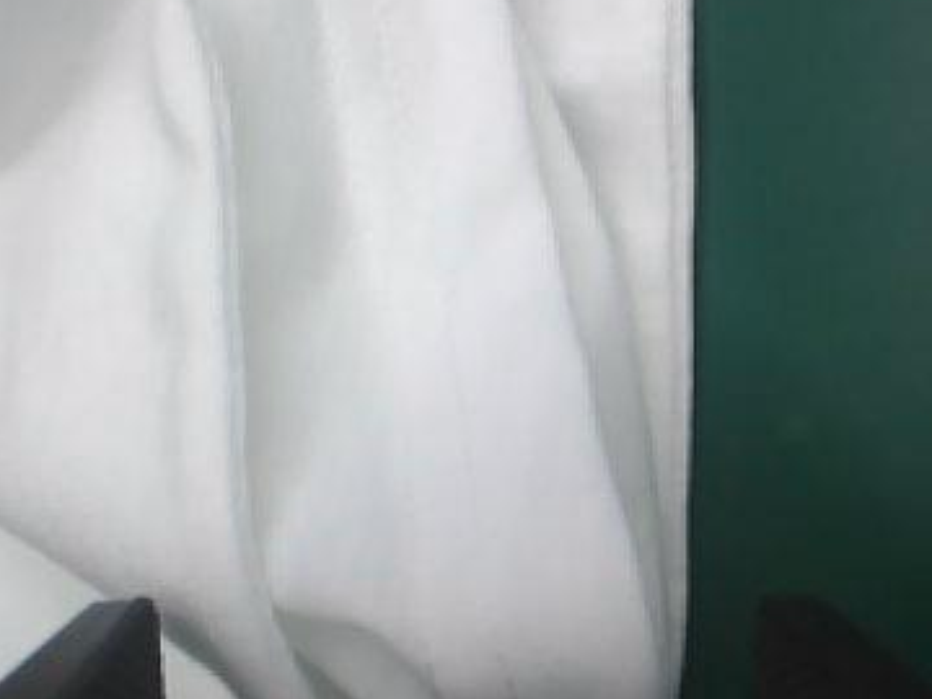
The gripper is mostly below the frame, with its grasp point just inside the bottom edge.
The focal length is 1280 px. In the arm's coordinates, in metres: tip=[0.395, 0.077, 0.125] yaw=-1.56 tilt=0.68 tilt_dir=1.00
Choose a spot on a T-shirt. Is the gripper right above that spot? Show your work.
T-shirt: at (257, 260)
Where the gripper would land: (552, 647)
Offset right in the picture: about -0.036 m
Offset up in the picture: about 0.042 m
Picture right, in the arm's axes = (cos(yaw), sin(yaw)) = (cos(-1.56), sin(-1.56)) = (0.011, -1.000)
Picture up, in the arm's axes = (-sin(yaw), cos(yaw)) = (1.000, 0.011)
Move = offset right * picture right + offset up * picture up = -0.036 * (0.011, -1.000) + 0.042 * (1.000, 0.011) = (0.042, 0.036) m
Goal = tip + move = (0.395, 0.077) + (0.042, 0.036) = (0.437, 0.113) m
Length of the move = sqrt(0.042^2 + 0.036^2) = 0.055 m
Lined up (within 0.02 m)? 0.055 >= 0.02, so no
